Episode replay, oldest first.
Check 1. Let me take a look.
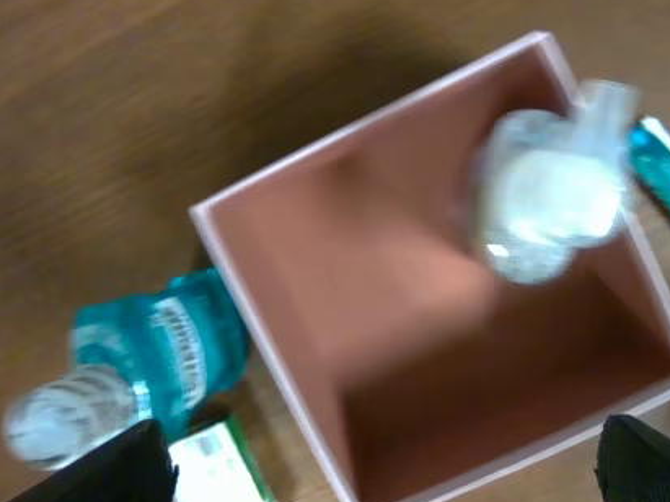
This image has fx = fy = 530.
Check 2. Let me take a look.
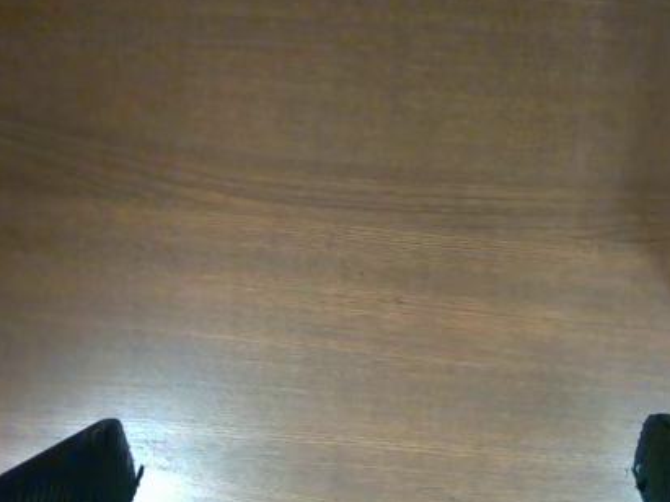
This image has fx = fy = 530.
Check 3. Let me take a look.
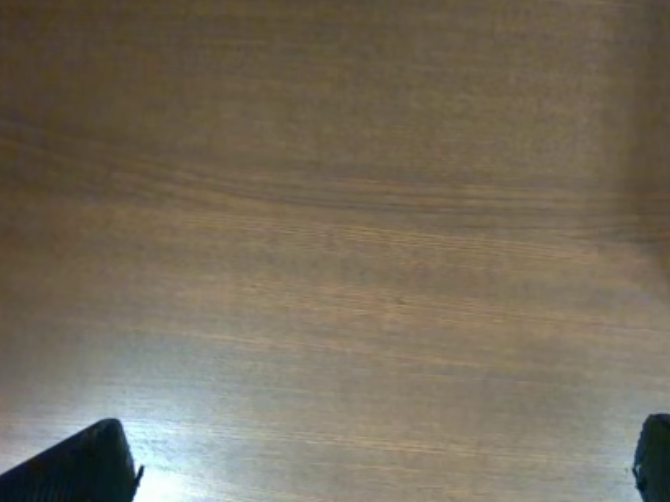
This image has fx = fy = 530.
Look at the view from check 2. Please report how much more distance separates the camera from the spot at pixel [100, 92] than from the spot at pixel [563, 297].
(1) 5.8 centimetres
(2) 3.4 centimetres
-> 1
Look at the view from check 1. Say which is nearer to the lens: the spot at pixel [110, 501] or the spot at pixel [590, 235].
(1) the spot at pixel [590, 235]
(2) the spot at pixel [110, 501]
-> 2
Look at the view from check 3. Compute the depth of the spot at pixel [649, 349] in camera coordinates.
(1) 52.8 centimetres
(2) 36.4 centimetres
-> 2
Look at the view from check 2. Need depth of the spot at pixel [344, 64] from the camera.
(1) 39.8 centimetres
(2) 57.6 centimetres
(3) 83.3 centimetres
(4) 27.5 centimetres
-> 1
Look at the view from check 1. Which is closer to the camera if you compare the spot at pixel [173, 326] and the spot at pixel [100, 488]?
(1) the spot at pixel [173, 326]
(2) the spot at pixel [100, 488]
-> 2
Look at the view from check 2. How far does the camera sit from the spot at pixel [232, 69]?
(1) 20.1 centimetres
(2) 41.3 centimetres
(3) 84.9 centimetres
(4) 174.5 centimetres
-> 2
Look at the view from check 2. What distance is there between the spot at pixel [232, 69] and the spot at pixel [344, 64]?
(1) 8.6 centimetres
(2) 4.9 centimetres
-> 1
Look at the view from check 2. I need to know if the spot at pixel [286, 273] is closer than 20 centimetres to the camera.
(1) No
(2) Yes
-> 1
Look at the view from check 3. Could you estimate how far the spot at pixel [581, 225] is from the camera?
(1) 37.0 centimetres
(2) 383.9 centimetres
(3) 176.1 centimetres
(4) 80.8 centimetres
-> 1
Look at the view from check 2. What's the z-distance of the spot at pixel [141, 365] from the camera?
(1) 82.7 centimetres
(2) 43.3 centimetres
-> 2
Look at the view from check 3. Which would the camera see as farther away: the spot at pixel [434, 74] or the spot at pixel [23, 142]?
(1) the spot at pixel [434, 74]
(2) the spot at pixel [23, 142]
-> 2
